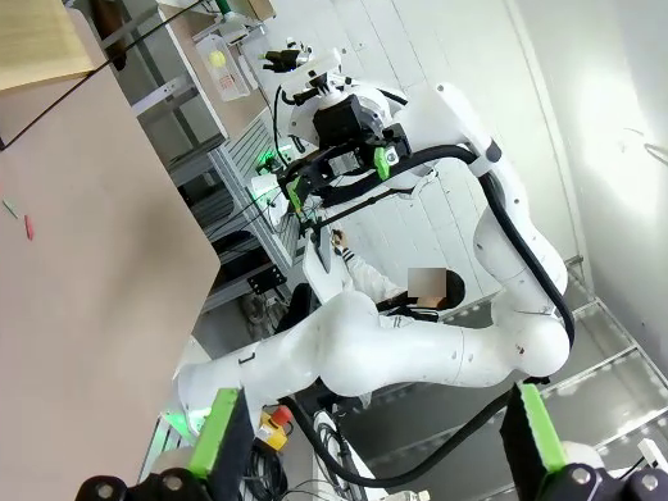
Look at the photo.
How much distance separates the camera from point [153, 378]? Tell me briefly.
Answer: I'd say 57.1 centimeters.
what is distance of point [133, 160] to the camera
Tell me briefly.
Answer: Its depth is about 75.0 centimeters.
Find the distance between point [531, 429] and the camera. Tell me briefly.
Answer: It's roughly 10.8 centimeters from the lens.
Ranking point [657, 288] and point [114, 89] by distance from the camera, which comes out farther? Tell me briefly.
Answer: Point [657, 288] is more distant.
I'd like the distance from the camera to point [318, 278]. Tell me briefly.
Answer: Roughly 202.0 centimeters.
